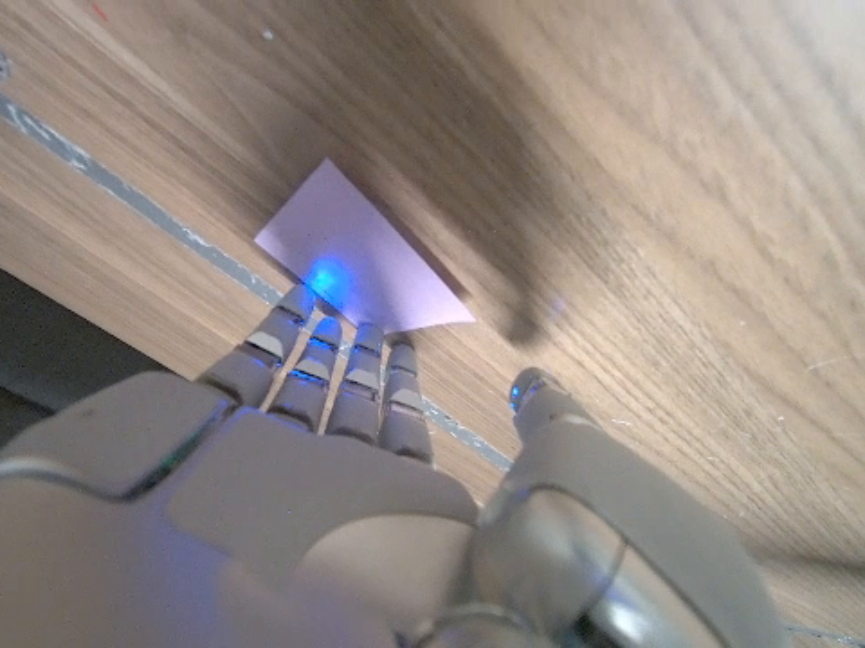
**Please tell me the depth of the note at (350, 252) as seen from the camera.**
126 millimeters.

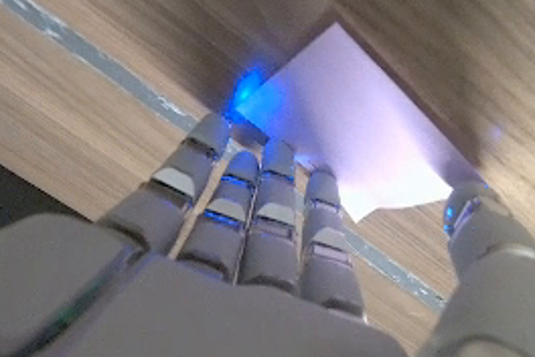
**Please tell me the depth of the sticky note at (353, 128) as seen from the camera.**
156 millimeters.

